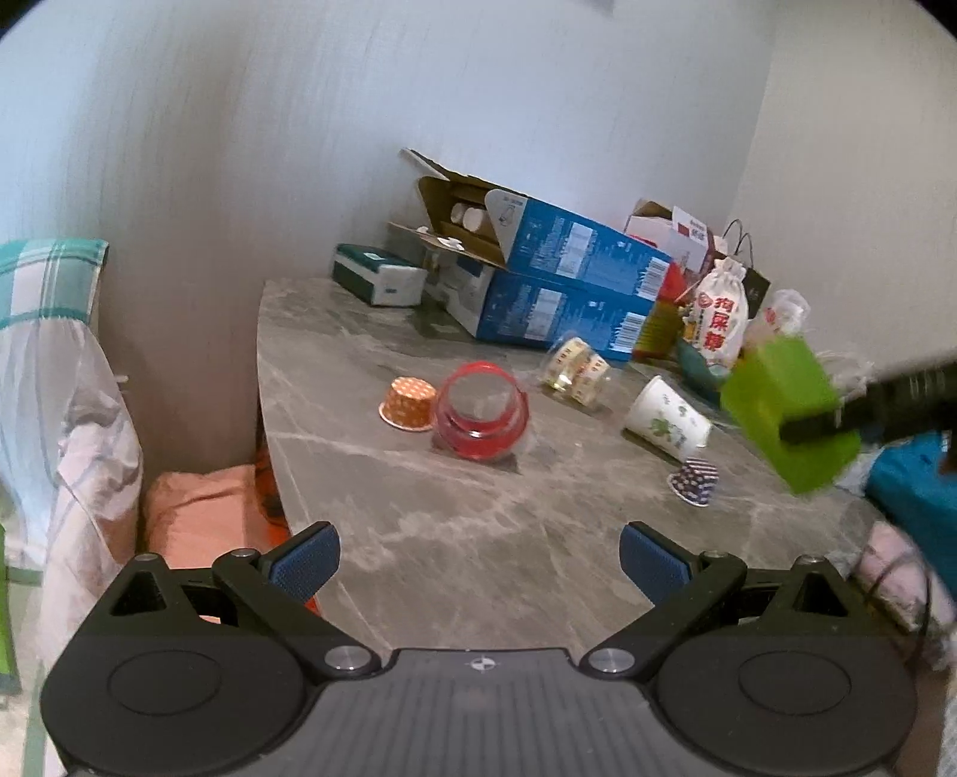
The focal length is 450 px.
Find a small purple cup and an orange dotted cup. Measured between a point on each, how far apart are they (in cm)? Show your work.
Small purple cup: pixel (694, 482), depth ~ 37.3 cm
Orange dotted cup: pixel (410, 404), depth ~ 34.4 cm
Difference in the image plane ~ 26.0 cm
Depth difference = 37.3 - 34.4 = 2.9 cm
Total distance = sqrt(difference in the image plane**2 + depth difference**2) = sqrt(26.0**2 + 2.9**2) = 26.2 cm
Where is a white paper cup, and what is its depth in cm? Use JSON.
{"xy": [667, 419], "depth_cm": 42.5}
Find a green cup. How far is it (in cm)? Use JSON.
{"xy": [790, 413], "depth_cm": 20.3}
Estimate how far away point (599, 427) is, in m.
0.46
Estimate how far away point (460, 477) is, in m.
0.32
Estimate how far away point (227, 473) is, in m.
0.68
